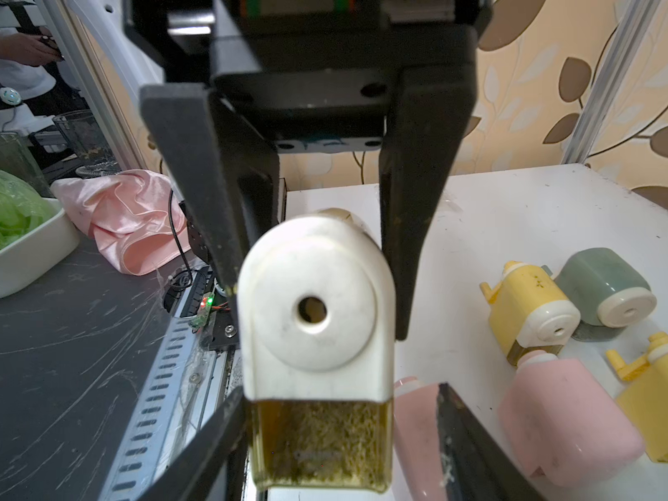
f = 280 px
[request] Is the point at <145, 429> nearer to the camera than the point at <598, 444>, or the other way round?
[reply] The point at <598, 444>.
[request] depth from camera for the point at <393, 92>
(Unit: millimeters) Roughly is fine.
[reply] Approx. 79 mm.
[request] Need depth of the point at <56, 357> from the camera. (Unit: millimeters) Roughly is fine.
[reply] Approx. 339 mm.
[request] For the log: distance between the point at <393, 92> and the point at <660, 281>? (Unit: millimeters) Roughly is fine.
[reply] Approx. 517 mm.
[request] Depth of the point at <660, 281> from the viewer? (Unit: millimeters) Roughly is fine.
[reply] Approx. 362 mm.
